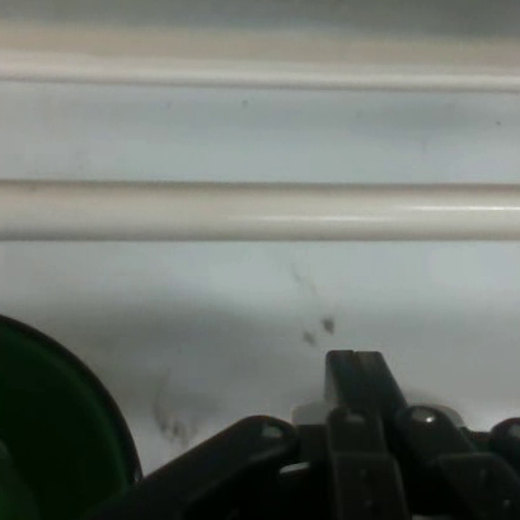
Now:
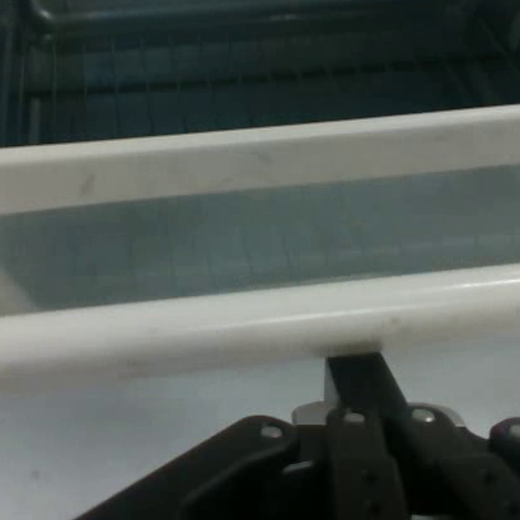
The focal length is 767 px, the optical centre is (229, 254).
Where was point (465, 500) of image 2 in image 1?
on the gripper
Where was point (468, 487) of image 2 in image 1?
on the gripper
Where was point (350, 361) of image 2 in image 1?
on the gripper
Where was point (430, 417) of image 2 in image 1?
on the gripper
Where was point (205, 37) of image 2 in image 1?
out of view
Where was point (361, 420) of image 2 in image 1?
on the gripper
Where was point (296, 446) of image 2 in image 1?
on the gripper
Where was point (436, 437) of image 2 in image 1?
on the gripper
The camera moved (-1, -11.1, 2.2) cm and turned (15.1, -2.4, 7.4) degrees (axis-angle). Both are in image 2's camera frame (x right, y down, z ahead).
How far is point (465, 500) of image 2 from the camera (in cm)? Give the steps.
In image 1: it moves with the camera, so can't triangulate
Depth ≈ 10.6 cm
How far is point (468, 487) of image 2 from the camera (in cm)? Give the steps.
In image 1: it moves with the camera, so can't triangulate
Depth ≈ 11.0 cm
